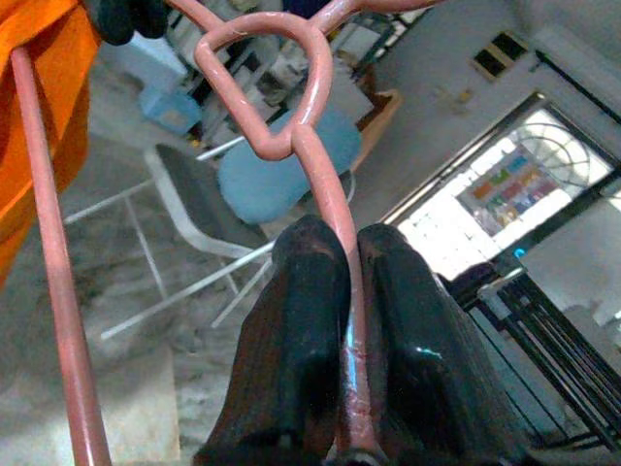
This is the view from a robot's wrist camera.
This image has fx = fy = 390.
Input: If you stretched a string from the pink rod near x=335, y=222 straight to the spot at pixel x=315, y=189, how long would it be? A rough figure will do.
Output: 0.01 m.
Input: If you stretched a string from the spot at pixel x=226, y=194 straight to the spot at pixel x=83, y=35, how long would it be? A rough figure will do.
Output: 0.93 m.
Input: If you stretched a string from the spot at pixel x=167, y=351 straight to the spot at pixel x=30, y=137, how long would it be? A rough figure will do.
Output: 1.06 m.
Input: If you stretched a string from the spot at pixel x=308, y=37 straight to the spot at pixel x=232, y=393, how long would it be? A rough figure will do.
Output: 0.10 m.
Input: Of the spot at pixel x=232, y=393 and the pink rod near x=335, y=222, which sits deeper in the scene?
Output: The pink rod near x=335, y=222.
